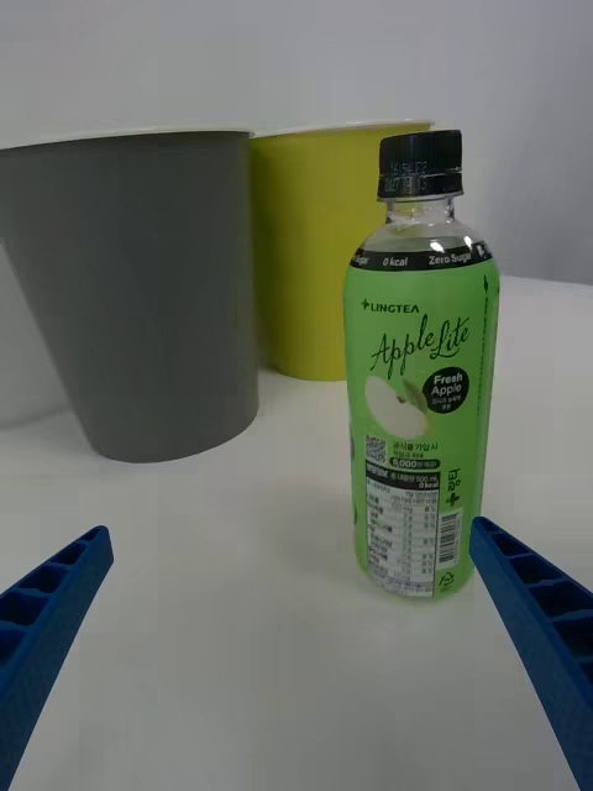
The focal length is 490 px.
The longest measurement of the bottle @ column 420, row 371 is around 200 millimetres.
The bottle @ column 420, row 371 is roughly 59 millimetres across.
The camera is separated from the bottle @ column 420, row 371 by 183 millimetres.
